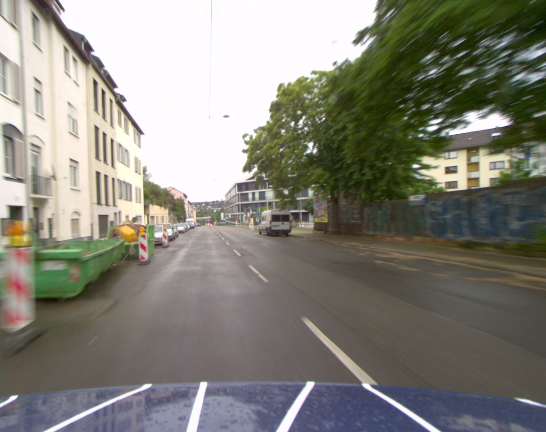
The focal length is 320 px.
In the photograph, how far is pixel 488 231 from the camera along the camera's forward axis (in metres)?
13.5

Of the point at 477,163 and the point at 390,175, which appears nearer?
the point at 390,175

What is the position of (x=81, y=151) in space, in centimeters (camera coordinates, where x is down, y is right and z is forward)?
(-409, -1216, 1804)

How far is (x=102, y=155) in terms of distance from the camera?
21.3 metres

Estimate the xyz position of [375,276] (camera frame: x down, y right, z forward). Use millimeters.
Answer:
(1793, 2836, 10200)

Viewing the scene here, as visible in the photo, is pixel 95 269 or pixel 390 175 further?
pixel 390 175

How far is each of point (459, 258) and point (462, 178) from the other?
196ft

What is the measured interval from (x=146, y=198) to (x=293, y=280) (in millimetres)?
35292

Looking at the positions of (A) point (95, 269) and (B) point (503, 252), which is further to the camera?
(B) point (503, 252)

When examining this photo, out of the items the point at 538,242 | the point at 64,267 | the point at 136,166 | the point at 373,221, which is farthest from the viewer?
the point at 136,166

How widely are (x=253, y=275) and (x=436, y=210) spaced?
33.4 feet

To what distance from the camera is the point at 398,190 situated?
2097cm

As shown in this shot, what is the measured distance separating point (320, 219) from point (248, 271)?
65.5 feet

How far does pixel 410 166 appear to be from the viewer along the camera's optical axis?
71.2 feet

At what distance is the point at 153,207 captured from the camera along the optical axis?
4343cm

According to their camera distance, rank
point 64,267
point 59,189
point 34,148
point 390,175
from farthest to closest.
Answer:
point 390,175 → point 59,189 → point 34,148 → point 64,267

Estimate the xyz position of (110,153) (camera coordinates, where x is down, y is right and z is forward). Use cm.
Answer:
(-508, -1312, 2339)

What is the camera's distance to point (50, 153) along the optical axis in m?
14.4

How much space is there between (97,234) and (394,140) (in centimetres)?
1928

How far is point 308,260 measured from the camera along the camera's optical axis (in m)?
14.1

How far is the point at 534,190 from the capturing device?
11949 mm

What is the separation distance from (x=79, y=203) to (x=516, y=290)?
1947 cm

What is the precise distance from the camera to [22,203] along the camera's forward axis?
11633 millimetres
